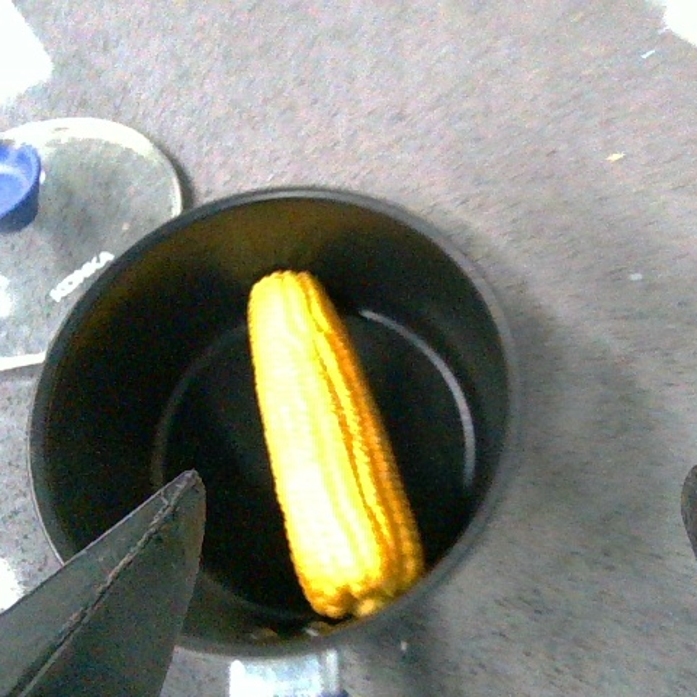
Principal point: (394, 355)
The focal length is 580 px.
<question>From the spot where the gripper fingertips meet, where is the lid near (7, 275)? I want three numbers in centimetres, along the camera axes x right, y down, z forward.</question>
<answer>(-22.7, -6.8, 22.5)</answer>
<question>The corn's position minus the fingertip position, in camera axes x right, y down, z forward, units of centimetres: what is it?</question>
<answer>(-2.3, 3.7, 10.6)</answer>
